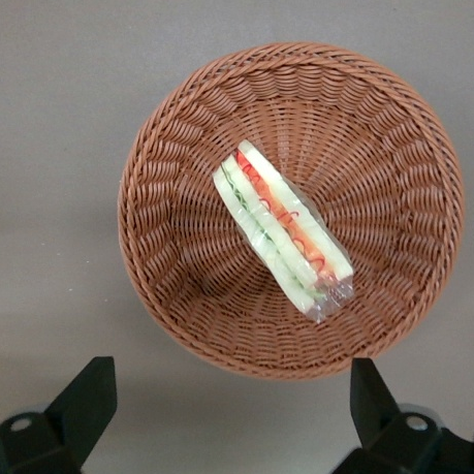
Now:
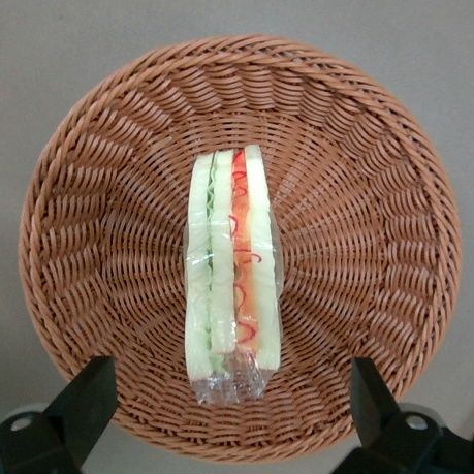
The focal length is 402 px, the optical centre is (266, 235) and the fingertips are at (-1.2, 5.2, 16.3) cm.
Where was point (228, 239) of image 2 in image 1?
[269, 214]
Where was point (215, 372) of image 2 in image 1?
[315, 299]
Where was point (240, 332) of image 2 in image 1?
[314, 265]
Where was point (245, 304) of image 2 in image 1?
[306, 247]
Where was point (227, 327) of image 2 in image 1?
[304, 268]
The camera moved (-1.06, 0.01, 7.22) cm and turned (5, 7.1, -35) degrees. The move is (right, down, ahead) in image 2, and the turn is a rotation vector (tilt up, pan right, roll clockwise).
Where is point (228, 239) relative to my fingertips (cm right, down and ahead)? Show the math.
Match in image 1: (269, 214)
Lens distortion: small
With the camera's turn undone = (269, 214) rotated by (-5, -7.1, 35) degrees = (223, 238)
Shift in x = 223 − 228 = -5 px, too small to triangulate
Estimated depth ≈ 22.7 cm
Right of the camera = (x − centre x) × depth ÷ focal length = (228 − 266) × 22.7 ÷ 402 = -2.1 cm
Down from the camera = (y − centre y) × depth ÷ focal length = (239 − 235) × 22.7 ÷ 402 = 0.2 cm
From the fingertips = (right, down, depth) − fingertips = (-2.1, 0.2, 22.7) − (-1.2, 5.2, 16.3) = (-0.9, -5.0, 6.4) cm
Would the fingertips close on that exact spot? no
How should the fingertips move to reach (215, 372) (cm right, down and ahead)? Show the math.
Match in image 1: (315, 299)
Lens distortion: small
With the camera's turn undone = (315, 299) rotated by (-5, -7.1, 35) degrees = (212, 335)
Shift in y = 335 − 372 = -37 px
Pixels from centre = 335 − 235 = 100 px
Depth = (focal length × move down − pixels from centre × move ahead) ÷ shift = (402 × 0.01 − 100 × 7.22) ÷ (-37) = (4.02 − 722) ÷ (-37) = -717.98 ÷ (-37) = 19.4 cm
Right of the camera = (x − centre x) × depth ÷ focal length = (215 − 266) × 19.4 ÷ 402 = -2.5 cm
Down from the camera = (y − centre y) × depth ÷ focal length = (372 − 235) × 19.4 ÷ 402 = 6.6 cm
From the fingertips = (right, down, depth) − fingertips = (-2.5, 6.6, 19.4) − (-1.2, 5.2, 16.3) = (-1.3, 1.4, 3.1) cm
Would the fingertips close on that exact spot? no
